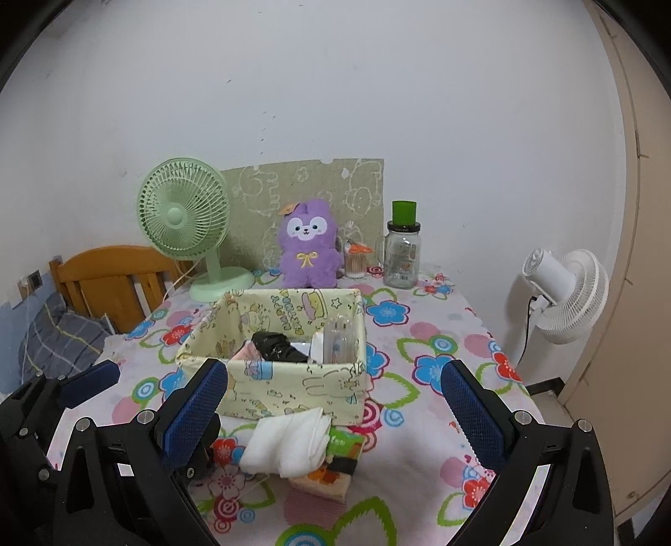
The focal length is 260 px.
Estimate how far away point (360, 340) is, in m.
0.250
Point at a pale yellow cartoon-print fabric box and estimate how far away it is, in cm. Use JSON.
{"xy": [262, 389], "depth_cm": 23.2}
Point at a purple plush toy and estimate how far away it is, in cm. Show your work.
Pixel: (310, 260)
Opposite edges: (280, 245), (335, 242)
Apparent size = sqrt((335 - 280)^2 + (245 - 242)^2) = 55 px
Physical size: about 12.5 cm
Depth = focal length * physical size / apparent size = 260 * 12.5 / 55 = 59.1 cm
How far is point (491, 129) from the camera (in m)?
0.506
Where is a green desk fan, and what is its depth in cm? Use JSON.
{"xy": [183, 200], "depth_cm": 40.6}
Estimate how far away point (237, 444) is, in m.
0.235
